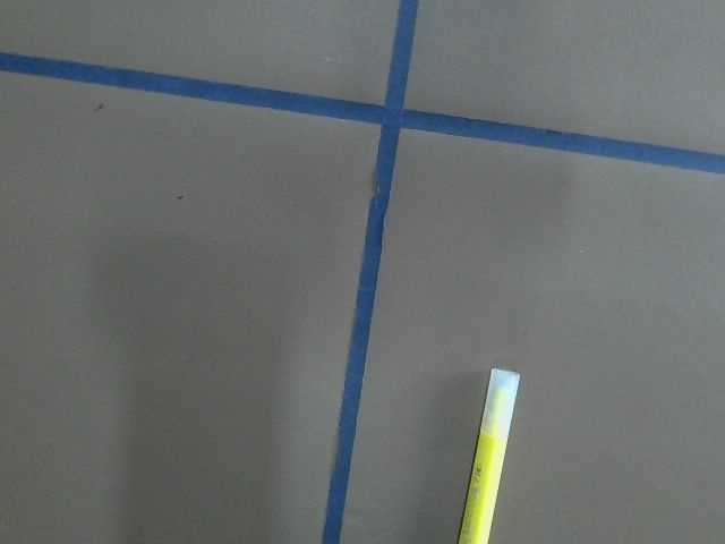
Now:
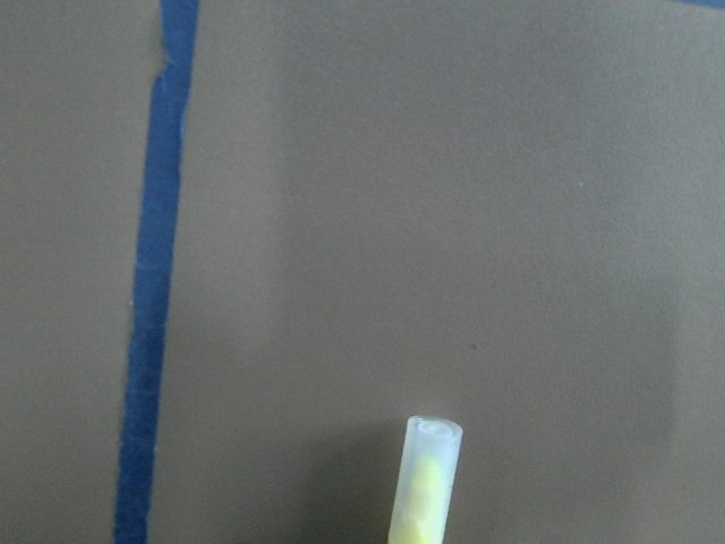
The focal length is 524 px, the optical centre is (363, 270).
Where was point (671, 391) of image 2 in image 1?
[631, 359]
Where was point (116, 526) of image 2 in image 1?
[340, 420]
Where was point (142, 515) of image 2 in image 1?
[354, 414]
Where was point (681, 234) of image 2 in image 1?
[635, 276]
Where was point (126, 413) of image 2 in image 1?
[349, 361]
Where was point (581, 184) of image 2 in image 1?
[582, 250]
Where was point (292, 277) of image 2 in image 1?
[434, 295]
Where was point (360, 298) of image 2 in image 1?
[468, 306]
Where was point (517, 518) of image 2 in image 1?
[547, 425]
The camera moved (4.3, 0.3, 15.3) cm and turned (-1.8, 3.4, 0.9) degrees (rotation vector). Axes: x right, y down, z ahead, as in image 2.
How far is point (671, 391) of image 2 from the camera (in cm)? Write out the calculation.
Match in image 1: (631, 359)
Lens distortion: small
Corrected for the turn = (631, 359) rotated by (1.8, -3.4, -0.9) degrees = (593, 336)
Parallax in x = 593 - 671 = -78 px
Pixels from centre = 593 - 363 = 230 px
Depth = (focal length * move right - pixels from centre * move ahead) / parallax = (524 * 4.3 - 230 * 15.3) / (-78) = (2253.2 - 3519) / (-78) = -1265.8 / (-78) = 16.2 cm
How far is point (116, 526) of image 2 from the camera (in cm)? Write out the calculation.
Match in image 1: (340, 420)
Lens distortion: small
Corrected for the turn = (340, 420) rotated by (1.8, -3.4, -0.9) degrees = (311, 404)
Parallax in x = 311 - 116 = 195 px
Pixels from centre = 311 - 363 = -52 px
Depth = (focal length * move right - pixels from centre * move ahead) / parallax = (524 * 4.3 - (-52) * 15.3) / 195 = (2253.2 - (-795.6)) / 195 = 3048.8 / 195 = 15.6 cm
